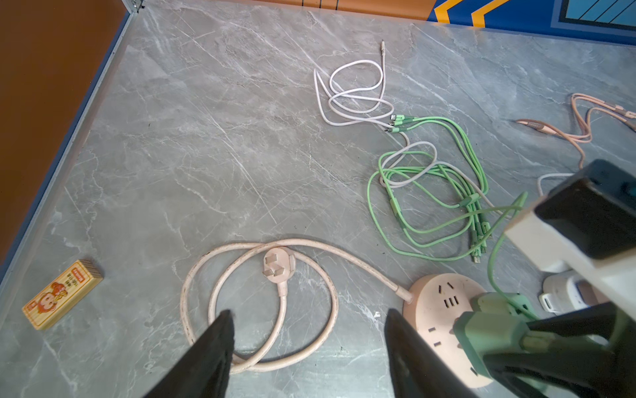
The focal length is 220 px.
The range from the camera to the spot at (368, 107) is 36.6 centimeters.
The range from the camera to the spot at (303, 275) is 26.8 centimeters.
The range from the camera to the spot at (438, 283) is 25.0 centimeters.
